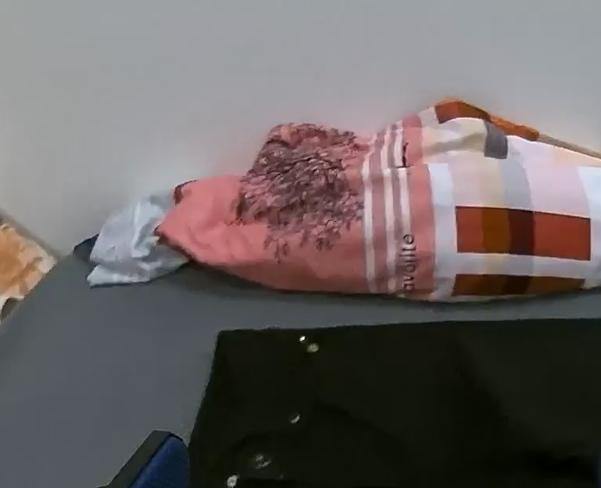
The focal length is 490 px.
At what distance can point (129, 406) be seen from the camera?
0.44 m

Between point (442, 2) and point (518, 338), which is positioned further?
point (442, 2)

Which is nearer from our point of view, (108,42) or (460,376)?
(460,376)

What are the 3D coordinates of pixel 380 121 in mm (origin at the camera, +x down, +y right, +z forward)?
(-170, 105, 649)

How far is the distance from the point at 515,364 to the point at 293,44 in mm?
482

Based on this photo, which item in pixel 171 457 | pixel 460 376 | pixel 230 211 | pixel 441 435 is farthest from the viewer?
pixel 230 211

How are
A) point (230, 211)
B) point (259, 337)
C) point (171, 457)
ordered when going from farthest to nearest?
1. point (230, 211)
2. point (259, 337)
3. point (171, 457)

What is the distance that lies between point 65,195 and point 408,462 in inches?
27.50

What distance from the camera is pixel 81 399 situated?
453mm

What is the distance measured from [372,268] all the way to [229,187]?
22.7cm

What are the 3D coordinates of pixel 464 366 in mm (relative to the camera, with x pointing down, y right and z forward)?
(114, 150, 423)

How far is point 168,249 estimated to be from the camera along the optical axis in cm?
63.2

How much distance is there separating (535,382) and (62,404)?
47.3cm

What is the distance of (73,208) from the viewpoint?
778 millimetres

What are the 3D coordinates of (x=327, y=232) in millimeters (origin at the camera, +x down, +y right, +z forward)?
(-12, 30, 533)

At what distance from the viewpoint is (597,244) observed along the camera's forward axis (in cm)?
49.6

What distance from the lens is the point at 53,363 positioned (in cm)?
50.3

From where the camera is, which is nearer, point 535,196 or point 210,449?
point 210,449

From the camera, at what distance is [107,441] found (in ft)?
1.32

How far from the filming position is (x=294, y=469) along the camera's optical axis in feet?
1.12

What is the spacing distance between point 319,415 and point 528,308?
0.28m

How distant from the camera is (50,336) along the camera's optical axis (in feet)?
1.81

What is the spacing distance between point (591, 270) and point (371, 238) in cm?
26.6
